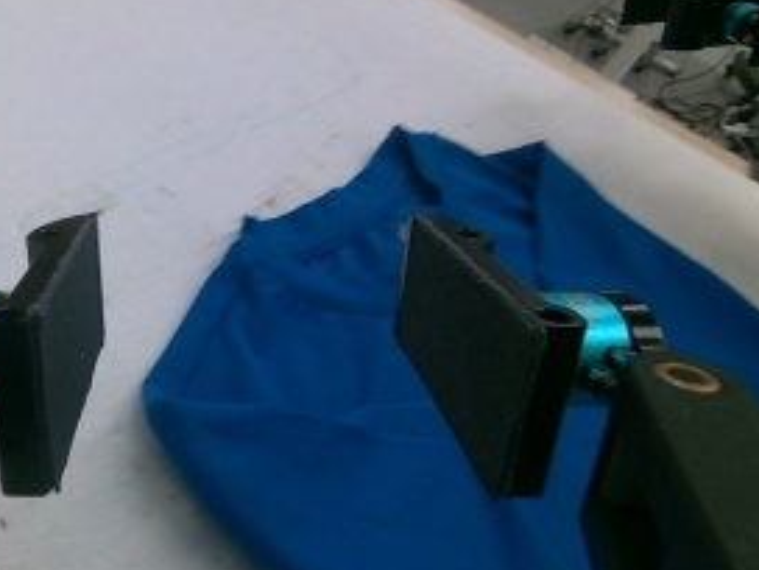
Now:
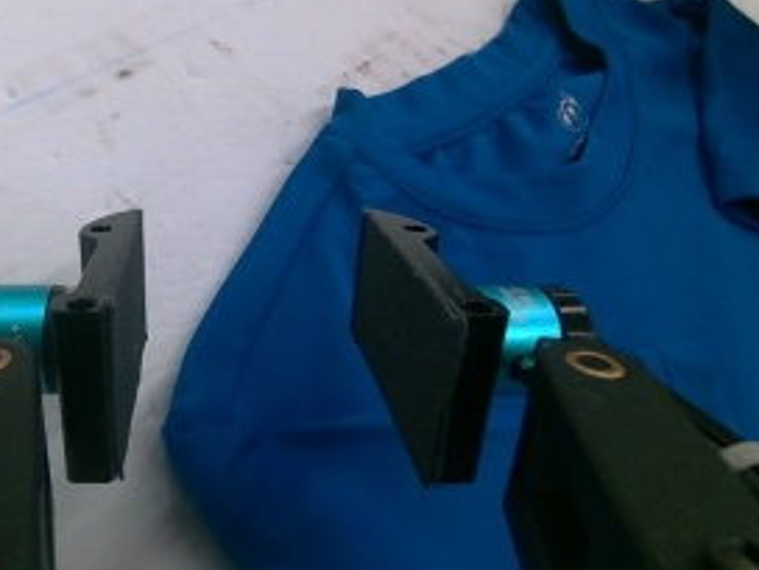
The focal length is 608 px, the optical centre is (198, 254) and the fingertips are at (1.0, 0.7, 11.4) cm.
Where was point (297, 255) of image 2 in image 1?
[214, 331]
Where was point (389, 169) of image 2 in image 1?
[279, 272]
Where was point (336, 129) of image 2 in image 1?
[241, 245]
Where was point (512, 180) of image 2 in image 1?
[368, 277]
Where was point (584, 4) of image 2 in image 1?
[427, 151]
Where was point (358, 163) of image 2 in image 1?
[257, 269]
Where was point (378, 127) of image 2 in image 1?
[271, 242]
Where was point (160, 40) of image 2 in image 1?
[124, 188]
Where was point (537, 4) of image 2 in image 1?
[392, 148]
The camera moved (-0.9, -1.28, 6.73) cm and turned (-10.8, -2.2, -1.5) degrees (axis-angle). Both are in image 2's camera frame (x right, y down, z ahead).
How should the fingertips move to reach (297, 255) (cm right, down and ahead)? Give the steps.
Same point in image 1: (214, 331)
Lens distortion: small
With the camera's turn undone = (214, 331) rotated by (10.8, 2.2, 1.5) degrees = (237, 217)
Shift in x = 237 - 297 = -60 px
Pixels from centre = 237 - 198 = 39 px
Depth = (focal length * move right - pixels from centre * move ahead) / shift = (608 * (-0.9) - 39 * 6.73) / (-60) = (-547.2 - 262.47) / (-60) = -809.67 / (-60) = 13.5 cm
Right of the camera = (x - centre x) * depth / focal length = (297 - 198) * 13.5 / 608 = 2.2 cm
Down from the camera = (y - centre y) * depth / focal length = (255 - 254) * 13.5 / 608 = 0.0 cm
Offset = (right, down, depth) - fingertips = (2.2, 0.0, 13.5) - (1.0, 0.7, 11.4) = (1.2, -0.7, 2.1) cm
Between the fingers? no
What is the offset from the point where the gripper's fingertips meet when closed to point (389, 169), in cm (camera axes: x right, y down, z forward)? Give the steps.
Same point in image 1: (279, 272)
Lens distortion: small
With the camera's turn undone = (279, 272) rotated by (10.8, 2.2, 1.5) degrees = (305, 159)
Shift in x = 305 - 389 = -84 px
Pixels from centre = 305 - 198 = 107 px
Depth = (focal length * move right - pixels from centre * move ahead) / shift = (608 * (-0.9) - 107 * 6.73) / (-84) = (-547.2 - 720.11) / (-84) = -1267.31 / (-84) = 15.1 cm
Right of the camera = (x - centre x) * depth / focal length = (389 - 198) * 15.1 / 608 = 4.7 cm
Down from the camera = (y - centre y) * depth / focal length = (169 - 254) * 15.1 / 608 = -2.1 cm
Offset = (right, down, depth) - fingertips = (4.7, -2.1, 15.1) - (1.0, 0.7, 11.4) = (3.7, -2.8, 3.7) cm
Between the fingers? no
